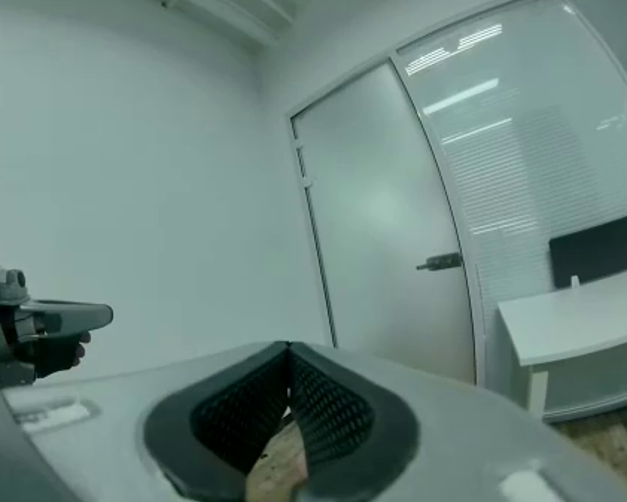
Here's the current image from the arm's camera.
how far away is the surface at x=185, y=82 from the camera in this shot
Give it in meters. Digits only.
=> 1.154
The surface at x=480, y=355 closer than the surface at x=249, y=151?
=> yes
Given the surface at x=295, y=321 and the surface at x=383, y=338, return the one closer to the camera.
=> surface at x=383, y=338
